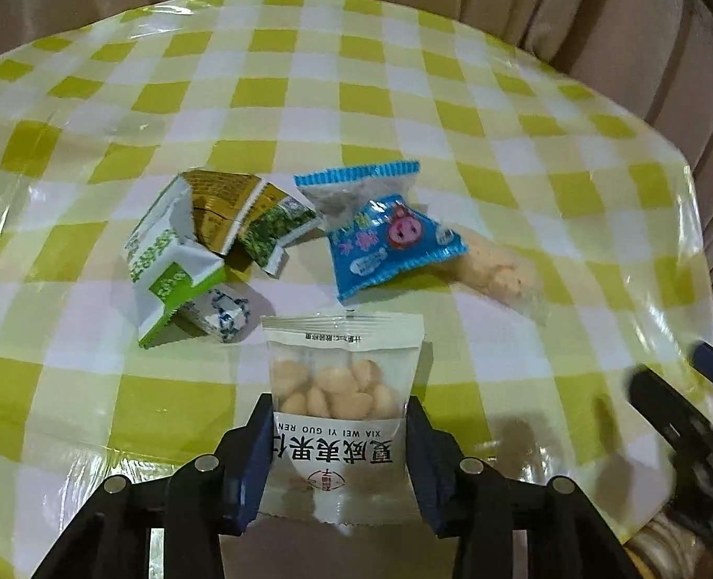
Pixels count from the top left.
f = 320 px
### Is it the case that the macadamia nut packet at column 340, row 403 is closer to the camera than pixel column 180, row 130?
Yes.

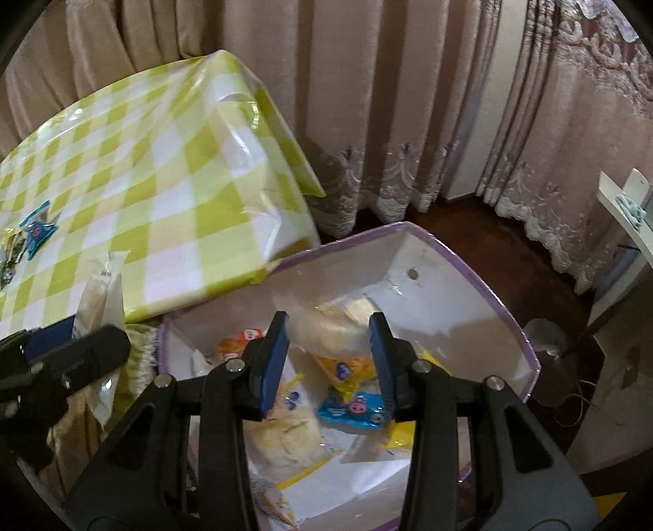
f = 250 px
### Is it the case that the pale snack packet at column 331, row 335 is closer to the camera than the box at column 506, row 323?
Yes.

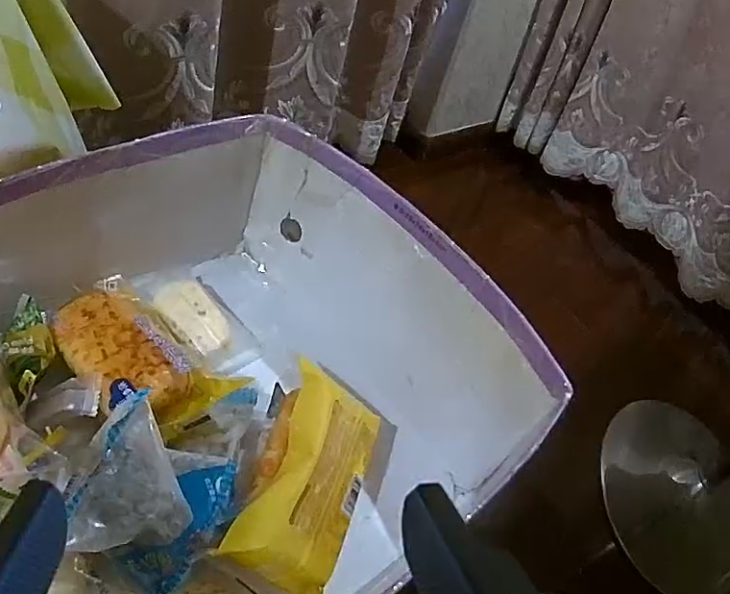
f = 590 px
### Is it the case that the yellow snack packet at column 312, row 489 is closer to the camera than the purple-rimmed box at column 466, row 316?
Yes.

